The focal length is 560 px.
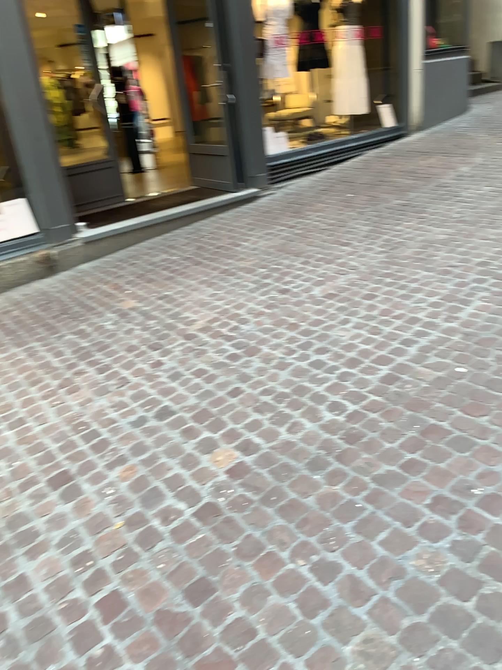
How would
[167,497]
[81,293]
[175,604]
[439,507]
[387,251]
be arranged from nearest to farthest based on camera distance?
[175,604]
[439,507]
[167,497]
[387,251]
[81,293]

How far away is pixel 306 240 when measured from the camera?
181 inches

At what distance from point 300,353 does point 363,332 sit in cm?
38

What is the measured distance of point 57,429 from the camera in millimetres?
2719

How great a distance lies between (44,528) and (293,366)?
1.37 m

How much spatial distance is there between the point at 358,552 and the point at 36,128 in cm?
403

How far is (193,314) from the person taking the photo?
3.68 meters

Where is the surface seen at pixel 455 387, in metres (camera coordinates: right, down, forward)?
(0.90, 0.26, 2.44)

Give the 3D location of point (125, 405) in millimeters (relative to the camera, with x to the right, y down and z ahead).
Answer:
(-626, 393, 2809)

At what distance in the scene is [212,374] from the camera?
2.94m

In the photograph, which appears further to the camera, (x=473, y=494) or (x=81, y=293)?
(x=81, y=293)

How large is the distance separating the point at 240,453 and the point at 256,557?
0.56 m

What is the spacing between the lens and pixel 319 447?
226cm

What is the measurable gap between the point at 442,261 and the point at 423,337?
1.07 meters

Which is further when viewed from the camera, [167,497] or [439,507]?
[167,497]

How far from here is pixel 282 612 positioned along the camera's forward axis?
161cm

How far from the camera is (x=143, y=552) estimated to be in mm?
1913

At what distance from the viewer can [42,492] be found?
2.30 metres

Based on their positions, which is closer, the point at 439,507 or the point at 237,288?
the point at 439,507

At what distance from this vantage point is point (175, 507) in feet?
6.86

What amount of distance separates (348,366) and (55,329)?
6.99 feet

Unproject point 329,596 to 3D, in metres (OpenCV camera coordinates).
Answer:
(0.23, 0.79, 1.63)

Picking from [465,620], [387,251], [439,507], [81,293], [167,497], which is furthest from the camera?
[81,293]
